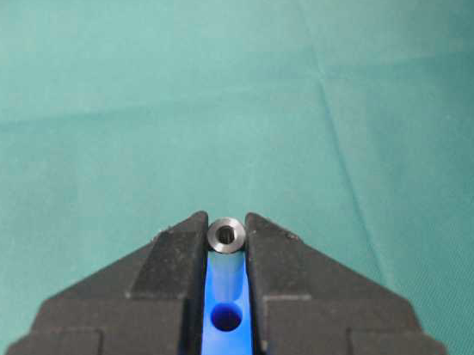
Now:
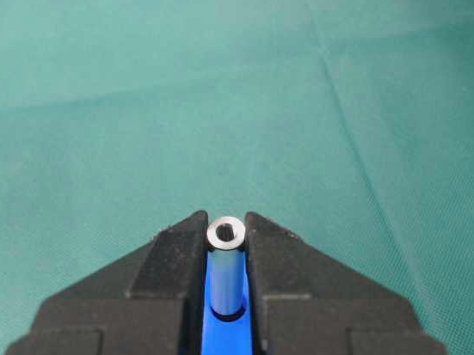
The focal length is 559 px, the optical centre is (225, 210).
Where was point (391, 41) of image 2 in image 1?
[384, 68]
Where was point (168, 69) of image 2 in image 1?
[176, 86]
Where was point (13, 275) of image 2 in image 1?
[31, 276]
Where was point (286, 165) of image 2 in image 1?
[282, 183]
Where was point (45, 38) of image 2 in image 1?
[62, 51]
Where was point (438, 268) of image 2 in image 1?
[414, 284]
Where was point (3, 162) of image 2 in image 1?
[23, 169]
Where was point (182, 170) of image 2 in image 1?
[187, 184]
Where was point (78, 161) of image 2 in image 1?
[92, 171]
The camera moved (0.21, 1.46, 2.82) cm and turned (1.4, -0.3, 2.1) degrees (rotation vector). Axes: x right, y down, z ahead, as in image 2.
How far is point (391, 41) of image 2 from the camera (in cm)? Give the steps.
Same point in image 1: (384, 68)
Lens distortion: small
Corrected for the turn = (384, 68) rotated by (-1.4, 0.3, -2.1) degrees = (381, 77)
Parallax in y = 77 - 41 = 36 px
Pixels from centre = 77 - 210 = -133 px
Depth = (focal length * move down - pixels from centre * move ahead) / parallax = (559 * 1.46 - (-133) * 2.82) / 36 = (816.14 - (-375.06)) / 36 = 1191.2 / 36 = 33.1 cm
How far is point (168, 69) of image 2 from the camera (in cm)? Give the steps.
Same point in image 1: (176, 86)
Lens distortion: small
Corrected for the turn = (176, 86) rotated by (-1.4, 0.3, -2.1) degrees = (175, 102)
Parallax in y = 102 - 69 = 33 px
Pixels from centre = 102 - 210 = -108 px
Depth = (focal length * move down - pixels from centre * move ahead) / parallax = (559 * 1.46 - (-108) * 2.82) / 33 = (816.14 - (-304.56)) / 33 = 1120.7 / 33 = 34.0 cm
